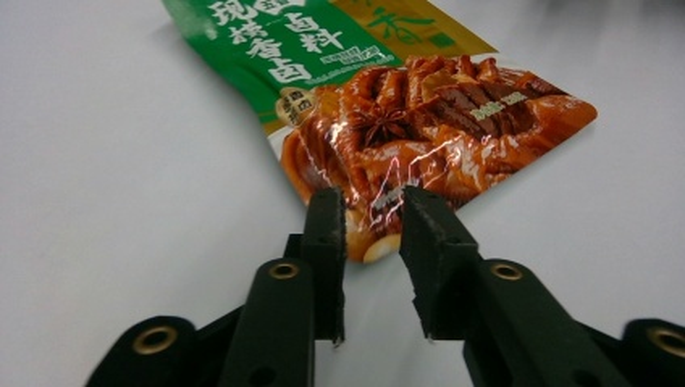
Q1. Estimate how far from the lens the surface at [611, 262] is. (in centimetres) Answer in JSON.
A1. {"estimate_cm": 15.4}

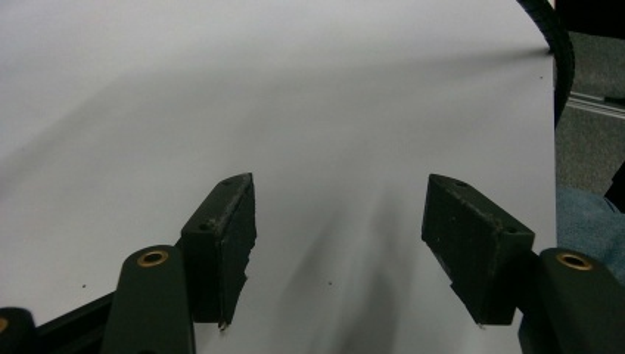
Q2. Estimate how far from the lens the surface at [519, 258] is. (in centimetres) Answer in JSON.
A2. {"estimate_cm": 6.9}

